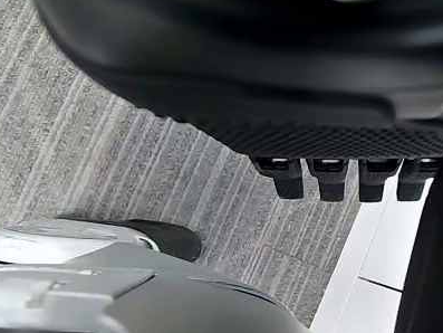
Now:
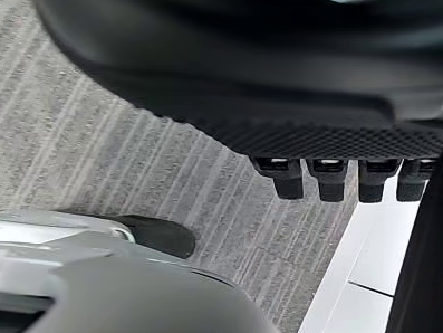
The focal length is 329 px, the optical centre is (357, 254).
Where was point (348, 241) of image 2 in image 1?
[357, 235]
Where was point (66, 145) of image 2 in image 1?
[65, 149]
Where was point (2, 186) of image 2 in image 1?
[4, 194]
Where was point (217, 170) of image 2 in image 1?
[219, 168]
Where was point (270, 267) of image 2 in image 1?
[278, 265]
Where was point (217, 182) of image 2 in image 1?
[220, 180]
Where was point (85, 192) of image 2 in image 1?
[87, 197]
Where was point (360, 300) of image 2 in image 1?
[371, 295]
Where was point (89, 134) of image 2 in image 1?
[88, 137]
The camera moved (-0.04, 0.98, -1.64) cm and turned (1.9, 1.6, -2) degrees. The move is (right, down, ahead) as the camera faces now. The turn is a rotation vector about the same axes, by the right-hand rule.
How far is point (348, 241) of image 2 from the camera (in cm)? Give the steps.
Same point in image 1: (357, 235)
Lens distortion: small
Without the rotation = (357, 235) rotated by (-1.9, -1.6, 2) degrees = (348, 246)
Shift in y = 246 - 241 = 5 px, too small to triangulate
Depth by eye ≈ 66.4 cm
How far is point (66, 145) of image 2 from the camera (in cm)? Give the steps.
Same point in image 1: (65, 149)
Lens distortion: small
Without the rotation = (65, 149) rotated by (-1.9, -1.6, 2) degrees = (55, 148)
Shift in x = 55 - 66 = -11 px
Pixels from centre = 55 - 357 = -302 px
Depth = (focal length × move right - pixels from centre × move ahead) / shift = (329 × (-0.04) - (-302) × (-1.64)) / (-11) = (-13.16 - 495.28) / (-11) = -508.44 / (-11) = 46.2 cm
